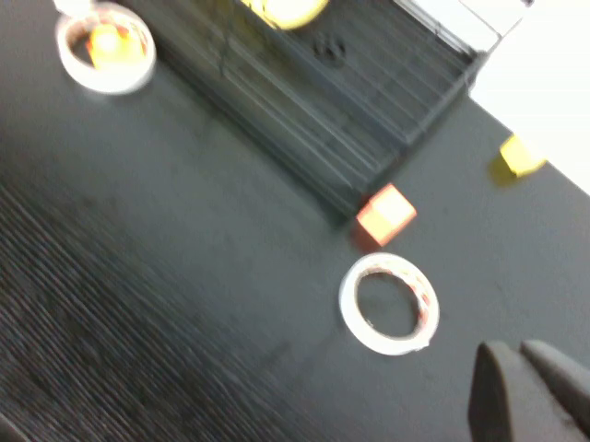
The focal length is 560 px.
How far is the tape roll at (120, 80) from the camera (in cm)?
56.6
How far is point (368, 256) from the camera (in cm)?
57.6
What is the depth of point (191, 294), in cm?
50.3
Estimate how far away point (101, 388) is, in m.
0.45
